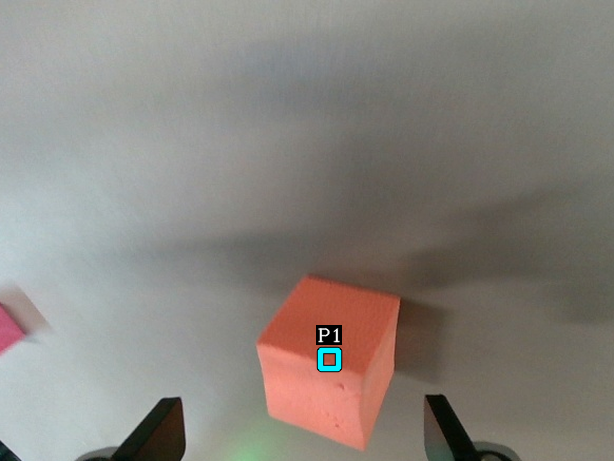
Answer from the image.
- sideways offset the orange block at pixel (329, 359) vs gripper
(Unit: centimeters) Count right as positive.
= 1.0
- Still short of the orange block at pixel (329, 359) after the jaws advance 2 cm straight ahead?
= yes
